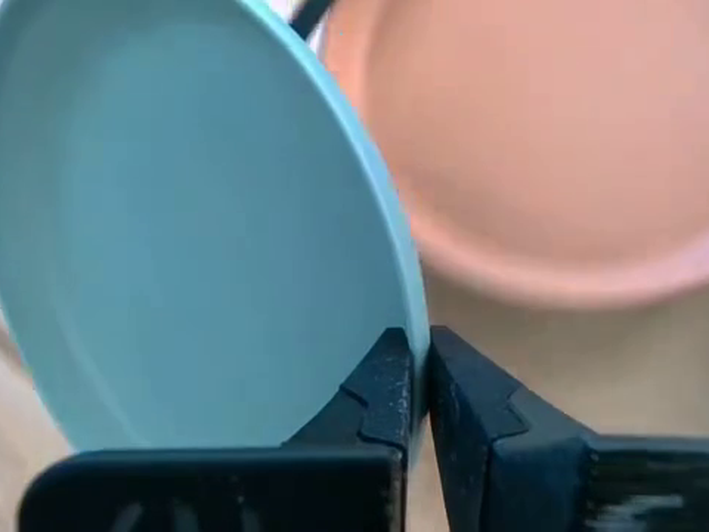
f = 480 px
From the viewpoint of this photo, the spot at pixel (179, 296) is 154 millimetres away.
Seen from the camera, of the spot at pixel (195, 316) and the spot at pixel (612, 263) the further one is the spot at pixel (612, 263).
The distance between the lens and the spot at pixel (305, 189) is 116 millimetres.
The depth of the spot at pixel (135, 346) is 169 millimetres.
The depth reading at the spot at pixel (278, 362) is 138 millimetres.
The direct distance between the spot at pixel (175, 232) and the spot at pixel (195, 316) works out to 27 millimetres.
